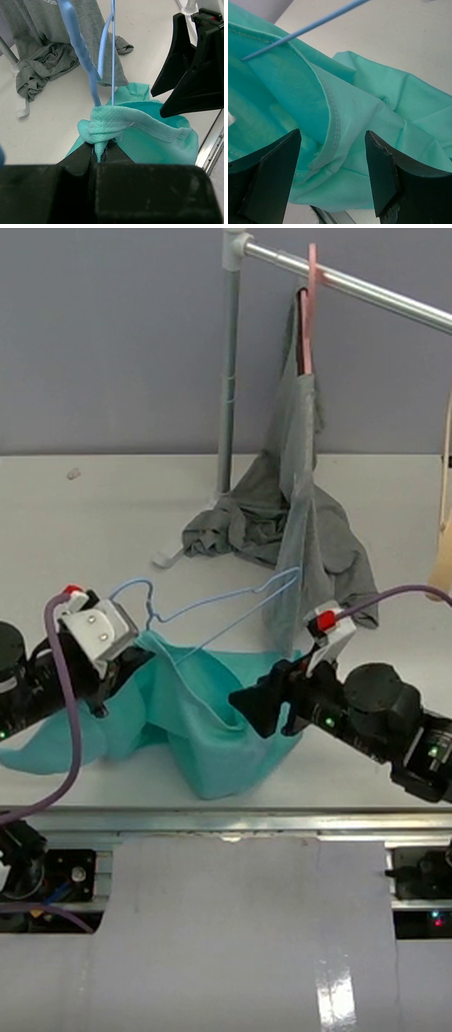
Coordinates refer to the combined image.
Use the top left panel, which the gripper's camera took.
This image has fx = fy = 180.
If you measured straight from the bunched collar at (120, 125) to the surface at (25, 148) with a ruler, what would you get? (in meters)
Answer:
0.44 m
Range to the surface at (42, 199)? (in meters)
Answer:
0.03 m
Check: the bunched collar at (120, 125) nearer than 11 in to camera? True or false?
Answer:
true
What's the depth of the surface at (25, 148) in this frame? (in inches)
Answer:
19 in
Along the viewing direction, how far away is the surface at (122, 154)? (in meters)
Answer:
0.09 m
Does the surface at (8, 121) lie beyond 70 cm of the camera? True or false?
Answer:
false
